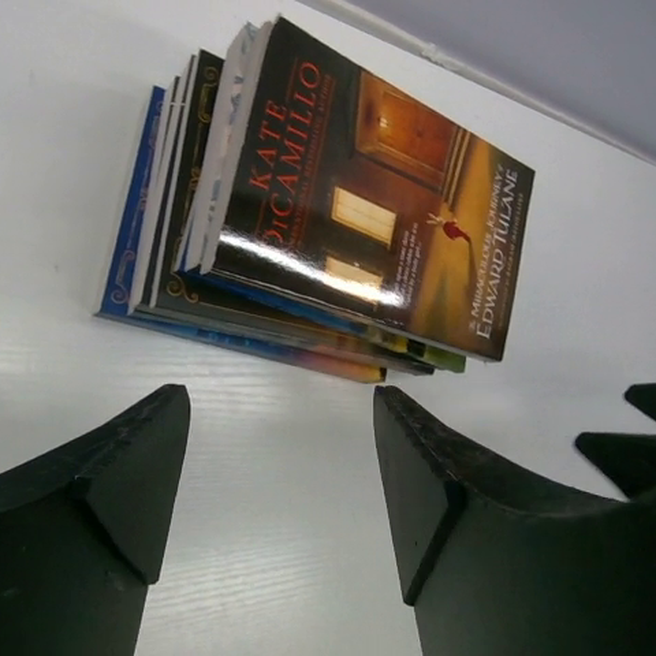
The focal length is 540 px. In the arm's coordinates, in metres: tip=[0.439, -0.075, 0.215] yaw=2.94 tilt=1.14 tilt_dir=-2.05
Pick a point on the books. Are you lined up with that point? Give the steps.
Books: at (324, 217)
Where the gripper would land if it went straight down: (120, 415)
Offset right in the image ≈ 0.066 m
Offset up in the image ≈ 0.094 m
Image right, in the arm's axes = (cos(yaw), sin(yaw)) = (cos(2.94), sin(2.94)) = (-0.980, 0.200)
Image up, in the arm's axes = (-sin(yaw), cos(yaw)) = (-0.200, -0.980)
Move = offset right × image right + offset up × image up = 0.066 × (-0.980, 0.200) + 0.094 × (-0.200, -0.980) = (-0.083, -0.079) m
Goal = tip + move = (0.439, -0.075) + (-0.083, -0.079) = (0.356, -0.154) m
Distance to move = √((-0.083)² + (-0.079)²) = 0.115 m
Lined up (within 0.02 m)? 0.115 ≥ 0.02, so no
